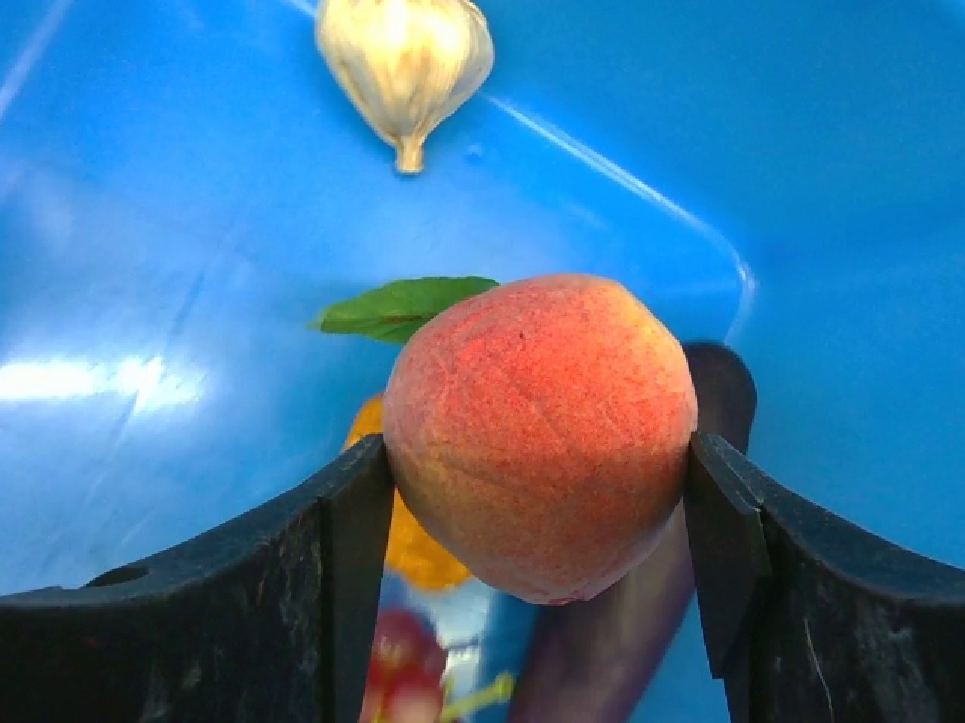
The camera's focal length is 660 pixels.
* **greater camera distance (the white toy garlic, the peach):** the white toy garlic
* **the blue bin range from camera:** 197 millimeters
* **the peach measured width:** 63 millimeters
